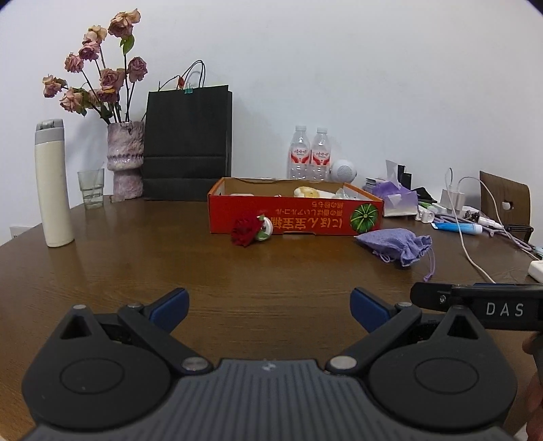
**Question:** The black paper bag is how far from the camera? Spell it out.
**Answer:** sixty-five centimetres

